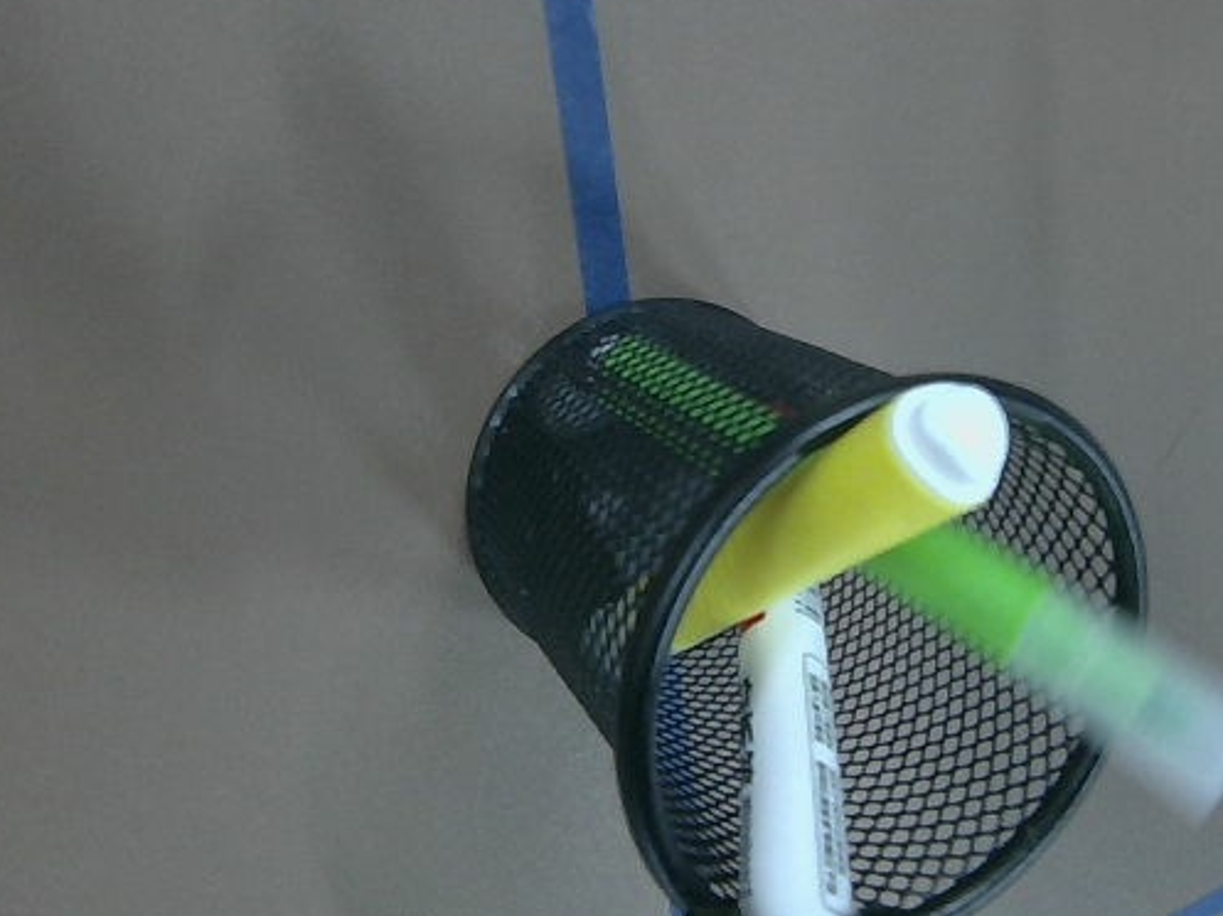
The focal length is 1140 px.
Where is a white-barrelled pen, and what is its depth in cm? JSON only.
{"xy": [793, 803], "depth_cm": 17.0}
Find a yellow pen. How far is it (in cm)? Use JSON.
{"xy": [825, 518], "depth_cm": 16.0}
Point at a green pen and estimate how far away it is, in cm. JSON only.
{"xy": [1010, 616], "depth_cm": 17.0}
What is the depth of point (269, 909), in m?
0.23
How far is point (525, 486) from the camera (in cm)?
20.8
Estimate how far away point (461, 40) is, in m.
0.21
